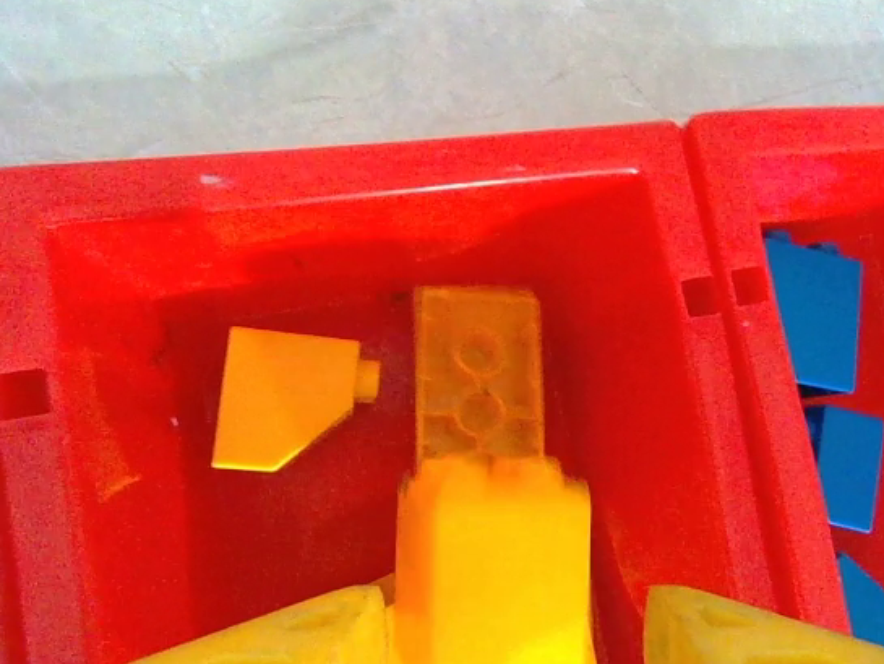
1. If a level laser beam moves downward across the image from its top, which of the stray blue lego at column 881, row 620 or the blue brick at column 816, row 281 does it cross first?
the blue brick
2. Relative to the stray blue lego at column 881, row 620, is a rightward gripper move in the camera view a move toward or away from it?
toward
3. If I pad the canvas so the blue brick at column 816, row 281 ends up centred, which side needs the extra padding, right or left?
right
